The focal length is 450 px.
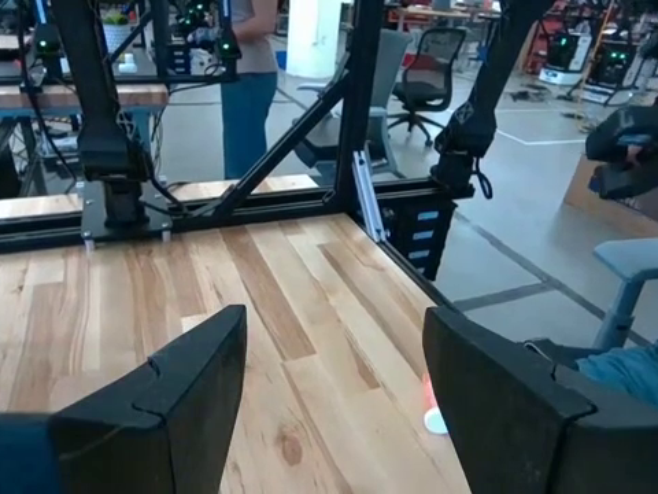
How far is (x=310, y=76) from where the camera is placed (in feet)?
17.241

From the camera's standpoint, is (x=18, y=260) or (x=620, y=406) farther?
(x=18, y=260)

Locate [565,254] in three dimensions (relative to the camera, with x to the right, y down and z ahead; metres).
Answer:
(1.394, 0.045, 2.701)

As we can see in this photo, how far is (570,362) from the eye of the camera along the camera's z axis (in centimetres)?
45.9

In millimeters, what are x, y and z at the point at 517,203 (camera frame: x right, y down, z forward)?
(1361, -313, 3302)

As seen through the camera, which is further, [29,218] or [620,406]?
[29,218]

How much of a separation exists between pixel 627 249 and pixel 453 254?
1654mm

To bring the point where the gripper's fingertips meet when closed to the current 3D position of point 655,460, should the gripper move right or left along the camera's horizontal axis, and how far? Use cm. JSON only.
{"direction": "right", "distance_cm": 3.2}

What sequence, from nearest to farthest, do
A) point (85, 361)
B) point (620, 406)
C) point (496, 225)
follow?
1. point (620, 406)
2. point (85, 361)
3. point (496, 225)

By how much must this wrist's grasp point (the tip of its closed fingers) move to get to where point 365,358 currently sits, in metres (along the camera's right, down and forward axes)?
(0.036, 0.104, 0.384)

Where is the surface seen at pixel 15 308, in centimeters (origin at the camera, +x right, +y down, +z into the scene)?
(-37.1, 7.2, 50.0)

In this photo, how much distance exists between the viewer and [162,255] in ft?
2.058

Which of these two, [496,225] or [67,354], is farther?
[496,225]

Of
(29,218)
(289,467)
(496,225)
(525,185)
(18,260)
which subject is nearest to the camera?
(289,467)

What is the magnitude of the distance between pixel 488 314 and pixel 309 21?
4.086 metres

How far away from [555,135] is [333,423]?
17.644 ft

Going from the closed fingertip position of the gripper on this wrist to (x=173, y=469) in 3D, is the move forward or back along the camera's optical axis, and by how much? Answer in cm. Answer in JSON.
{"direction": "back", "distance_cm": 5.2}

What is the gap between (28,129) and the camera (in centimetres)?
244.9

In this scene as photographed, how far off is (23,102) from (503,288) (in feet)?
7.246

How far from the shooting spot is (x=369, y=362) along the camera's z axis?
1.601ft

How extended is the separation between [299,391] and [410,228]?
503mm

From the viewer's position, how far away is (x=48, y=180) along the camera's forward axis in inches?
95.62

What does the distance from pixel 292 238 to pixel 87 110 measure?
339mm

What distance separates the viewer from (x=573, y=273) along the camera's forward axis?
2519 millimetres

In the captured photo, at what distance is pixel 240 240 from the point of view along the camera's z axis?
0.688 m

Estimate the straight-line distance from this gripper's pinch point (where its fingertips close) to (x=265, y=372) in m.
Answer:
0.373

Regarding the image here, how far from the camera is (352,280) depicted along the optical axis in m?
0.624
